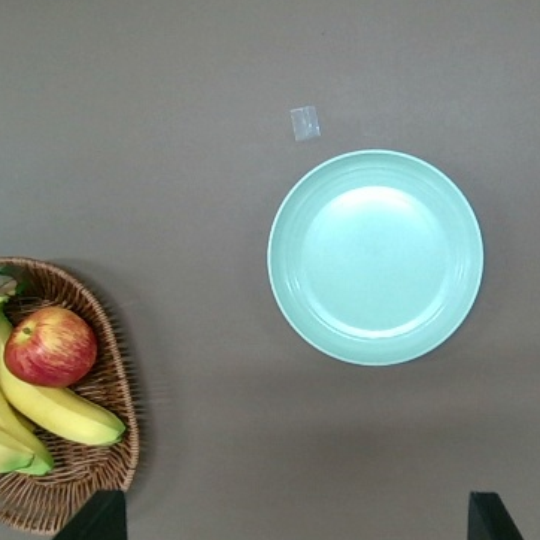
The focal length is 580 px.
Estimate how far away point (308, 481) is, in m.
0.579
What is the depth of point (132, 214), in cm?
56.7
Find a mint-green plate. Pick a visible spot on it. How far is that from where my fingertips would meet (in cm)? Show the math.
Where the fingertips would meet: at (299, 504), depth ~ 16.4 cm
Mint-green plate: at (376, 248), depth ~ 54.6 cm
Forward = object depth - fingertip depth = 54.6 - 16.4 = 38.2 cm
Right of the fingertips ~ 4.9 cm
Down from the fingertips ~ -9.7 cm
Straight-line distance = sqrt(forward**2 + right**2 + down**2) = sqrt(38.2**2 + 4.9**2 + (-9.7)**2) = 39.7 cm
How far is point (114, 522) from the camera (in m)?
0.143
